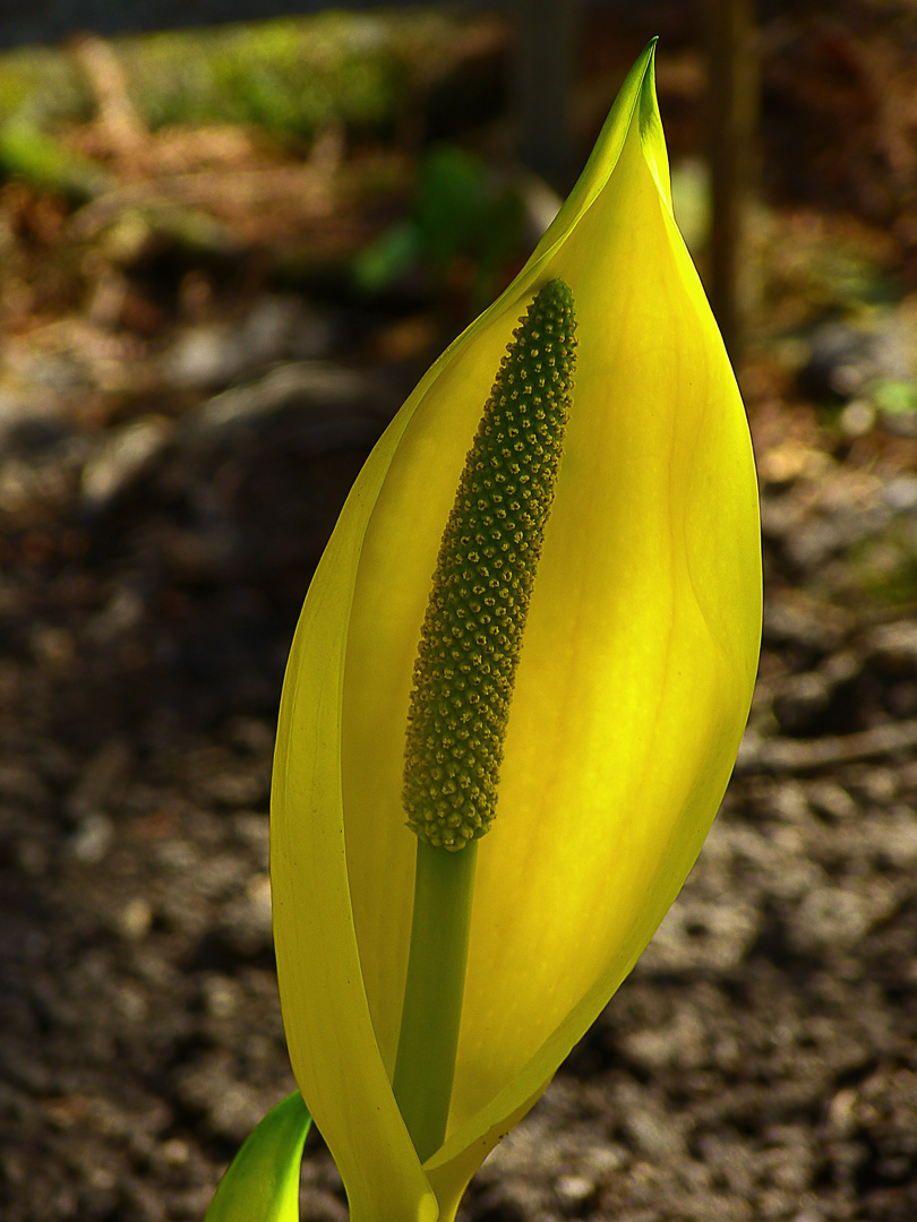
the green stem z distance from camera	30.5 centimetres.
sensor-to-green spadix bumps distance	29.2 centimetres.
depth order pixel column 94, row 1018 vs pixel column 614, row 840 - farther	Pixel column 94, row 1018.
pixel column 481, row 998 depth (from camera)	31.6 centimetres.
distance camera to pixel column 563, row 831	31.7 centimetres.
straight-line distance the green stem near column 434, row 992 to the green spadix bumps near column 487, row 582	6.8 centimetres.
